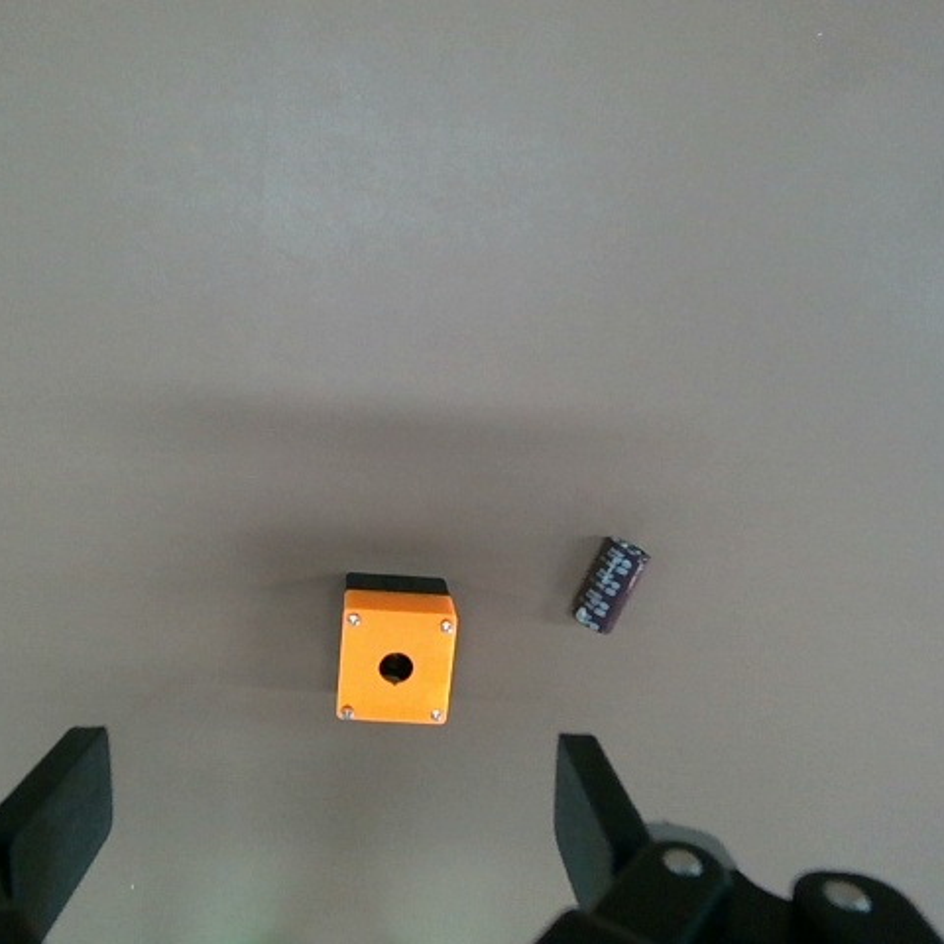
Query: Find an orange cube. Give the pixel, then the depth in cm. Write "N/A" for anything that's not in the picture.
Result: (400, 661), 50.8 centimeters
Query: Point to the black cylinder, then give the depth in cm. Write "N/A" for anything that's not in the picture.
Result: (610, 585), 52.0 centimeters
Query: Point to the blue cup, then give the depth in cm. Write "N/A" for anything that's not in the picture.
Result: N/A
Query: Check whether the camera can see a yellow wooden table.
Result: Nope
